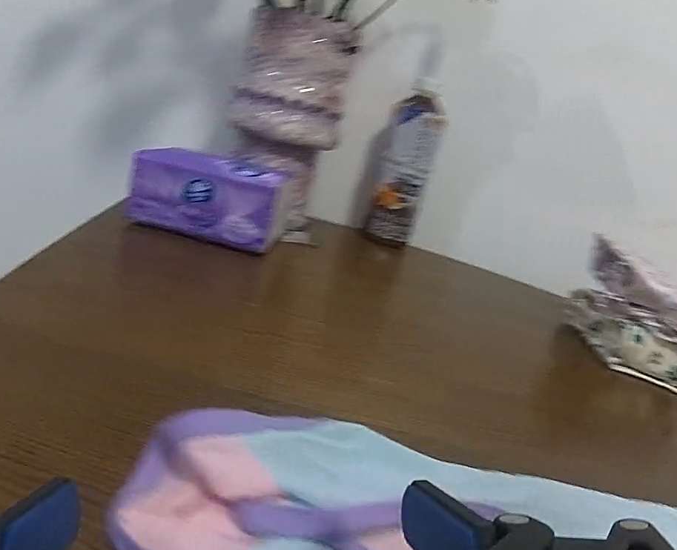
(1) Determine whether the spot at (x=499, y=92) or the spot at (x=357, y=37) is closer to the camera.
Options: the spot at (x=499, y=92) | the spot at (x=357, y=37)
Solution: the spot at (x=357, y=37)
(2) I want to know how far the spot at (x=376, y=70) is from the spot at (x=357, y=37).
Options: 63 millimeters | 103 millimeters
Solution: 103 millimeters
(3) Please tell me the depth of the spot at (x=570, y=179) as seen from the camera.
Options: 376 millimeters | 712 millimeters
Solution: 712 millimeters
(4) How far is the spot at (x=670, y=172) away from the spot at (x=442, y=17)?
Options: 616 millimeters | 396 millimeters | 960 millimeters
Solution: 396 millimeters
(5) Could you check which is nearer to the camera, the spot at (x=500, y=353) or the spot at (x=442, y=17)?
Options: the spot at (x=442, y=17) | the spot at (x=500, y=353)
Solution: the spot at (x=500, y=353)
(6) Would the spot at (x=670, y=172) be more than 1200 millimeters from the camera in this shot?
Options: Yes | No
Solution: No
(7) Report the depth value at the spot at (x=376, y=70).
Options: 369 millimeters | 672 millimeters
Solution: 672 millimeters
